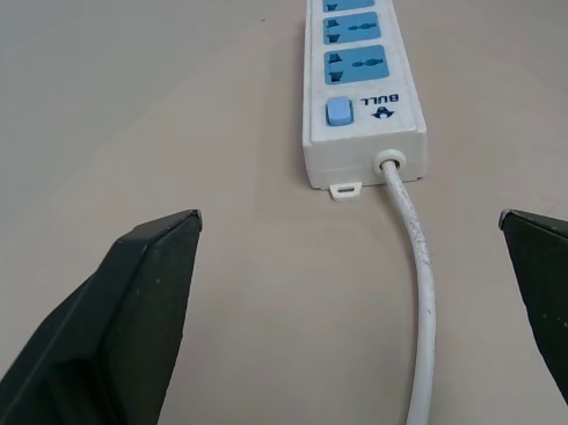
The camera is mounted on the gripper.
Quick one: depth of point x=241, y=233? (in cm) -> It's roughly 22.6 cm from the lens.
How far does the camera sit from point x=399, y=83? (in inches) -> Somewhere near 8.6 in.
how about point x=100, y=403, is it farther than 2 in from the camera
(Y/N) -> Y
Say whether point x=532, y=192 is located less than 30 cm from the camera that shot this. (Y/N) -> Y
